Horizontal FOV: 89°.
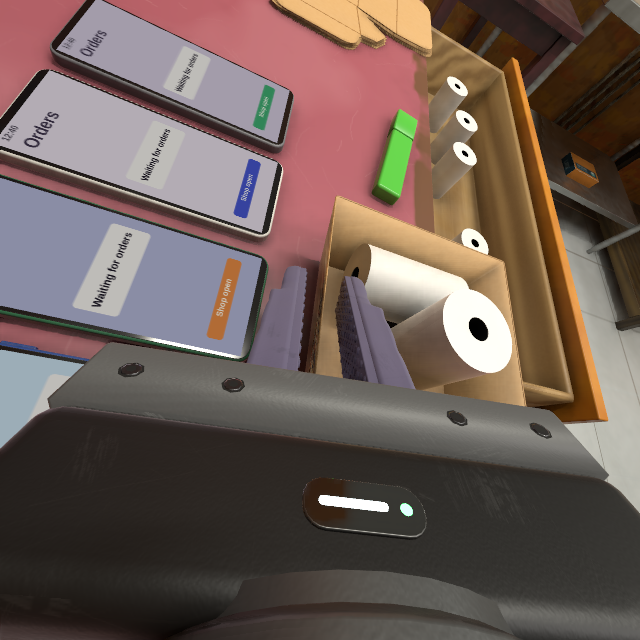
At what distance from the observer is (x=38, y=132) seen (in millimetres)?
187

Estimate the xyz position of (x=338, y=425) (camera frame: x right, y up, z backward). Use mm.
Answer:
(4, -21, -64)

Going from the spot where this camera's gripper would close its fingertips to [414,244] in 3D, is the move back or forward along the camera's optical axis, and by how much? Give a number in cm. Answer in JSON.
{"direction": "forward", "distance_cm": 3.9}

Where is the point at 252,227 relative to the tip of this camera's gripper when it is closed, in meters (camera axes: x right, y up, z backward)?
(-0.047, 0.046, -0.034)

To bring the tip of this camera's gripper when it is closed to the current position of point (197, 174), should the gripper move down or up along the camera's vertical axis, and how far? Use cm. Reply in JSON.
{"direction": "up", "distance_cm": 8.2}

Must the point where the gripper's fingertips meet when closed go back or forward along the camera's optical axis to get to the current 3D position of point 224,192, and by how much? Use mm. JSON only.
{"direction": "forward", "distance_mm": 35}

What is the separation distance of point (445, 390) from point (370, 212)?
14.1 cm

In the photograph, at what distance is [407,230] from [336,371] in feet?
0.34

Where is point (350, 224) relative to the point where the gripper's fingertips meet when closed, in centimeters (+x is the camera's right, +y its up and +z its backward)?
(1.9, 4.6, -2.7)

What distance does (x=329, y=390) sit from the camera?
0.07 meters

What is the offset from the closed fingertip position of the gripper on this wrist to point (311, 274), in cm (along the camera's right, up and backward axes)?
(-0.7, 1.7, -4.9)

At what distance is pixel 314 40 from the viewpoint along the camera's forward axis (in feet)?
1.12

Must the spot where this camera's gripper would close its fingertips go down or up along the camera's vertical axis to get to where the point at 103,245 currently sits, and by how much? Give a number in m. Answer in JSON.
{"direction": "up", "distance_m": 0.025}

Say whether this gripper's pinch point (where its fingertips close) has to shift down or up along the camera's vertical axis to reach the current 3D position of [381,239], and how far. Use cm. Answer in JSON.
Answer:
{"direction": "up", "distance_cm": 3.9}

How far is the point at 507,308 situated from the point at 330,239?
0.442 ft

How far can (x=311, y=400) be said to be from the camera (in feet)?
0.23

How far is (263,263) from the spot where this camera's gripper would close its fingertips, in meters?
0.05

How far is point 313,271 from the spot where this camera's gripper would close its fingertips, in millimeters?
55

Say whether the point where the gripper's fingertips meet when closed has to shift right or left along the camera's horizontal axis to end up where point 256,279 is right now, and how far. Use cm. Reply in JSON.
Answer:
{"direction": "left", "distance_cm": 4.1}

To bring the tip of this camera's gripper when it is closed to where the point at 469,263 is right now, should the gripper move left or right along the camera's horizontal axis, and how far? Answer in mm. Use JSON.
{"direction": "right", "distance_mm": 109}
